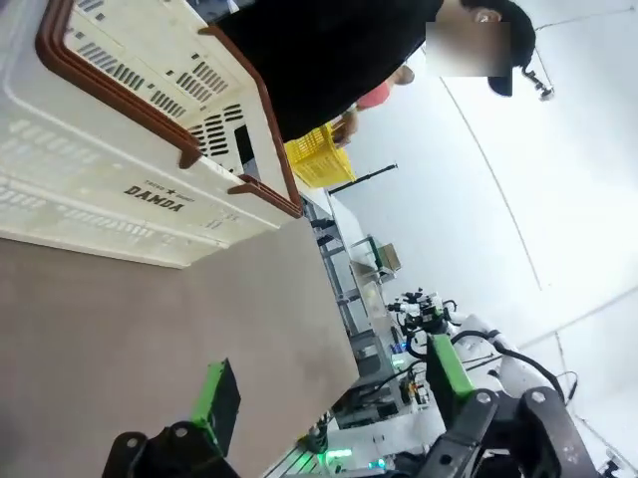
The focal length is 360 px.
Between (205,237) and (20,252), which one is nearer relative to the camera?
(20,252)

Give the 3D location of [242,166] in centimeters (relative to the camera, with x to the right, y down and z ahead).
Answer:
(-11.2, -11.4, 51.1)

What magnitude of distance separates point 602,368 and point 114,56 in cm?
508.1

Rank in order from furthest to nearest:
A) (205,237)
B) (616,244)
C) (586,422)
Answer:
(616,244)
(586,422)
(205,237)

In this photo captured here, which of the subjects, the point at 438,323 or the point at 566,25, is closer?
the point at 438,323

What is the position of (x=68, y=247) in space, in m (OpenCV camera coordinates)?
(-0.265, 0.003, 0.317)

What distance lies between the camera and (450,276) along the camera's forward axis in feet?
13.953

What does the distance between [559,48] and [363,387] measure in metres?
4.962

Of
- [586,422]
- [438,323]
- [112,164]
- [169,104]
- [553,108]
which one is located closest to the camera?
[112,164]

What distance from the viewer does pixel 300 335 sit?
0.854 metres

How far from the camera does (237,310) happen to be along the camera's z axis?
0.628m

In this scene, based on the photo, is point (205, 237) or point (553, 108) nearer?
point (205, 237)

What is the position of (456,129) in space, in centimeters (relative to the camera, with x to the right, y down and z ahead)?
(177.6, -150.0, 433.6)

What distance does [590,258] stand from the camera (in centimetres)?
352.3

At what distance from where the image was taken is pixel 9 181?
18.6 cm

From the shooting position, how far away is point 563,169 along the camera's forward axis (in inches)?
146.42

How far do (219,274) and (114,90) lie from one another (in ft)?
1.547

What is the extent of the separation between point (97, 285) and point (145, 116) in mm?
241

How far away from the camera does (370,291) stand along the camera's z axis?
289.8cm

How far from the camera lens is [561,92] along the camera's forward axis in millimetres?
3718

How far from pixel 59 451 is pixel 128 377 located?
12.7 centimetres

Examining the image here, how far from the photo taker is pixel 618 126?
3352mm

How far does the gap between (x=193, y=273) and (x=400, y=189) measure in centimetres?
430.2
